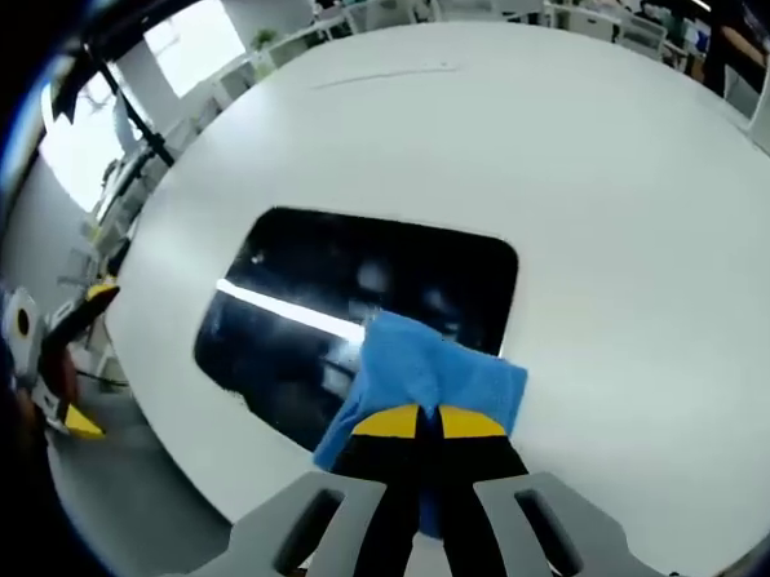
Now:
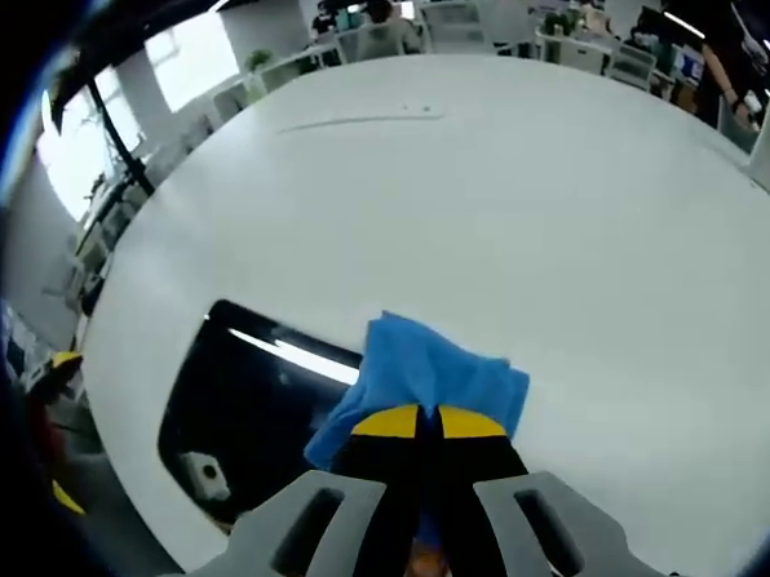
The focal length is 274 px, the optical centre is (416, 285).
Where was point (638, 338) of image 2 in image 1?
[635, 226]
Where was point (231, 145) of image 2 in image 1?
[256, 106]
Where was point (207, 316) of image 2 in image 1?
[252, 226]
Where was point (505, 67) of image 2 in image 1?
[517, 32]
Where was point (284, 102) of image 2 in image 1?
[303, 68]
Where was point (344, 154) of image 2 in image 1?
[371, 99]
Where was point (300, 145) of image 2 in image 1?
[328, 97]
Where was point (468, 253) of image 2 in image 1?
[485, 158]
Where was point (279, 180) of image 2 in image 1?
[313, 122]
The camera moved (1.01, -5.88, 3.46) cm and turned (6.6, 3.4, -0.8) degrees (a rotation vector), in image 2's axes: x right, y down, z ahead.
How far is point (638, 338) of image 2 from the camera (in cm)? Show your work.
In image 1: (635, 226)
Lens distortion: too large to triangulate
Depth by eye ≈ 13.2 cm
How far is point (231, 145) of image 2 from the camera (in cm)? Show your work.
In image 1: (256, 106)
Lens distortion: too large to triangulate
Depth by eye ≈ 42.3 cm
